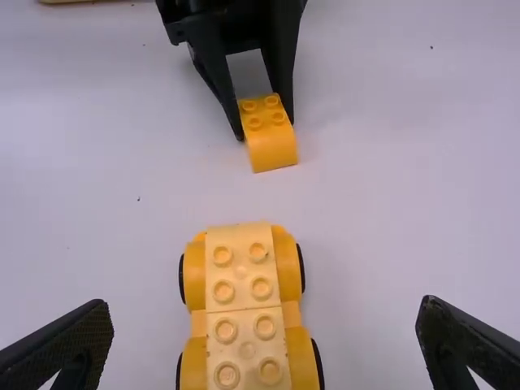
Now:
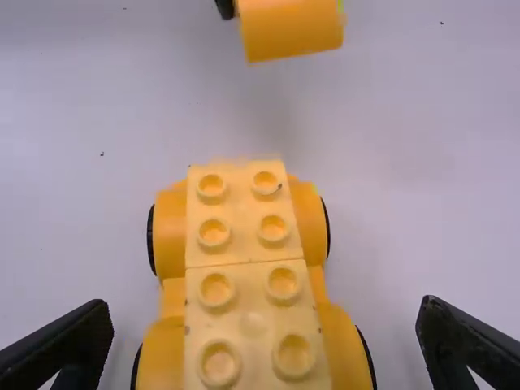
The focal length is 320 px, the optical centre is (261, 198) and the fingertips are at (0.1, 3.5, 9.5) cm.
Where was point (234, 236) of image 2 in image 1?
[236, 292]
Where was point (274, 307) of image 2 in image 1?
[259, 340]
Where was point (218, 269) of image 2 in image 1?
[226, 314]
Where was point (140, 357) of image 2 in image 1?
[181, 363]
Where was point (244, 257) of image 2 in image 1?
[242, 306]
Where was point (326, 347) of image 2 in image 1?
[290, 364]
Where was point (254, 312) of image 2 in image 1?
[247, 343]
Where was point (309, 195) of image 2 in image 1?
[289, 244]
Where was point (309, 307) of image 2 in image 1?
[281, 339]
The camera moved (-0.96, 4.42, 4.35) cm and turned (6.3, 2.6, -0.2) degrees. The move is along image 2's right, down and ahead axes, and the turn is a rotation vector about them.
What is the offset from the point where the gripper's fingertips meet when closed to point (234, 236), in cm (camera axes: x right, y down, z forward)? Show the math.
In image 1: (236, 292)
Lens distortion: small
Corrected for the turn = (236, 292) rotated by (-6.3, -2.6, 0.2) degrees = (220, 332)
Parallax in y = 332 - 236 = 96 px
Pixels from centre = 332 - 198 = 134 px
Depth = (focal length * move down - pixels from centre * move ahead) / parallax = (320 * 4.42 - 134 * 4.35) / 96 = (1414.4 - 582.9) / 96 = 831.5 / 96 = 8.7 cm
Right of the camera = (x - centre x) * depth / focal length = (234 - 261) * 8.7 / 320 = -0.7 cm
Down from the camera = (y - centre y) * depth / focal length = (236 - 198) * 8.7 / 320 = 1.0 cm
Offset = (right, down, depth) - fingertips = (-0.7, 1.0, 8.7) - (0.1, 3.5, 9.5) = (-0.8, -2.5, -0.8) cm
Between the fingers? no
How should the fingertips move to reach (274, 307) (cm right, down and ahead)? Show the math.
In image 1: (259, 340)
Lens distortion: small
Corrected for the turn = (259, 340) rotated by (-6.3, -2.6, 0.2) degrees = (243, 385)
Parallax in y = 385 - 307 = 78 px
Pixels from centre = 385 - 198 = 187 px
Depth = (focal length * move down - pixels from centre * move ahead) / parallax = (320 * 4.42 - 187 * 4.35) / 78 = (1414.4 - 813.45) / 78 = 600.95 / 78 = 7.7 cm
Right of the camera = (x - centre x) * depth / focal length = (274 - 261) * 7.7 / 320 = 0.3 cm
Down from the camera = (y - centre y) * depth / focal length = (307 - 198) * 7.7 / 320 = 2.6 cm
Offset = (right, down, depth) - fingertips = (0.3, 2.6, 7.7) - (0.1, 3.5, 9.5) = (0.2, -0.9, -1.8) cm
Between the fingers? maybe
